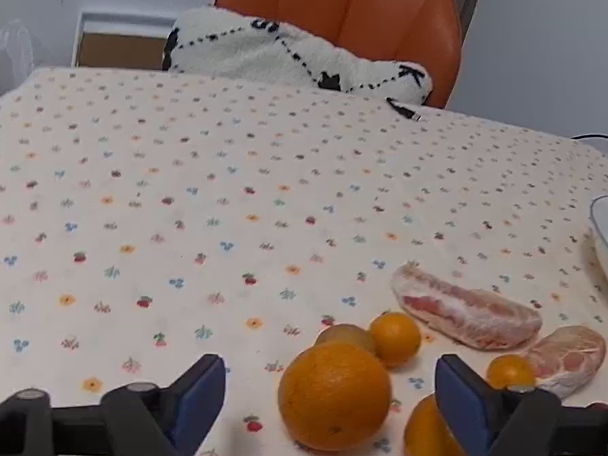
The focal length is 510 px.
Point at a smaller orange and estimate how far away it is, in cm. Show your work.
Location: (396, 335)
Edges: (382, 315), (408, 358)
Apparent size = sqrt((408 - 382)^2 + (358 - 315)^2) = 50 px
Real size: about 2.3 cm
Distance = focal length * real size / apparent size = 510 * 2.3 / 50 = 23.5 cm
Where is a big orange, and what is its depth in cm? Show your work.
Location: (336, 386)
Edges: (284, 421), (385, 369)
Apparent size = sqrt((385 - 284)^2 + (421 - 369)^2) = 114 px
Real size: about 4.1 cm
Distance = focal length * real size / apparent size = 510 * 4.1 / 114 = 18.3 cm
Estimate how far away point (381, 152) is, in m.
0.432
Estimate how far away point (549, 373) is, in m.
0.232
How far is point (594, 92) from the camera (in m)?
1.201
